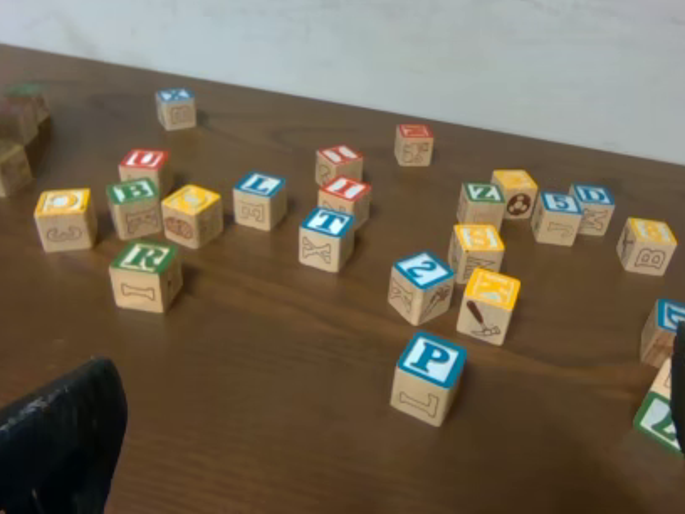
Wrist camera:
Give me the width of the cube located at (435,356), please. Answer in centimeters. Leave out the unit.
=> 3.2
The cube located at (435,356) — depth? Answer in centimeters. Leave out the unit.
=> 28.1
